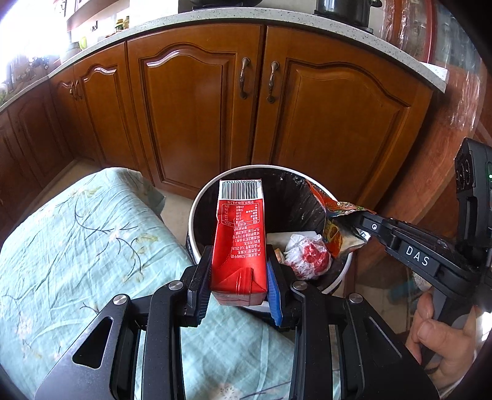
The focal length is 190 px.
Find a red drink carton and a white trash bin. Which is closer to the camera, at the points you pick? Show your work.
Red drink carton: pixel (240, 242), depth ≈ 11.0 cm
White trash bin: pixel (196, 209), depth ≈ 21.7 cm
Comparison: 11.0 < 21.7
Closer to the camera: red drink carton
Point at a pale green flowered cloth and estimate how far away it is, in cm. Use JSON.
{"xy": [77, 252], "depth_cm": 18.6}
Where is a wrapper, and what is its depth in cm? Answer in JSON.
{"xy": [335, 224], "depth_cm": 15.1}
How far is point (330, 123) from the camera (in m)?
0.408
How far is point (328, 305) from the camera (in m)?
0.069
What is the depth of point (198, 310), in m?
0.071
